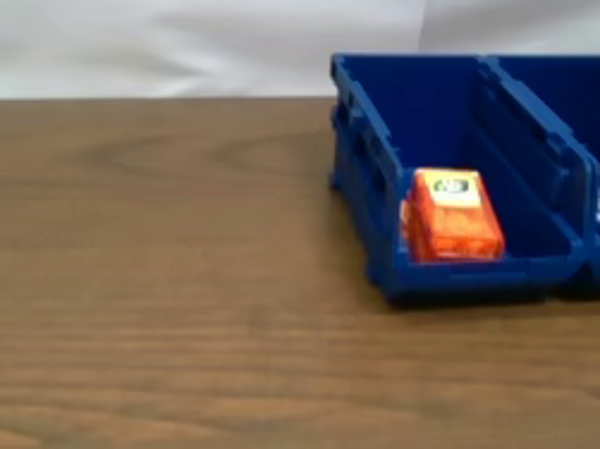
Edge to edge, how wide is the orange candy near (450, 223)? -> 4.5 centimeters
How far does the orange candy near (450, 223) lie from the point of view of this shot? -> 39.0 centimeters
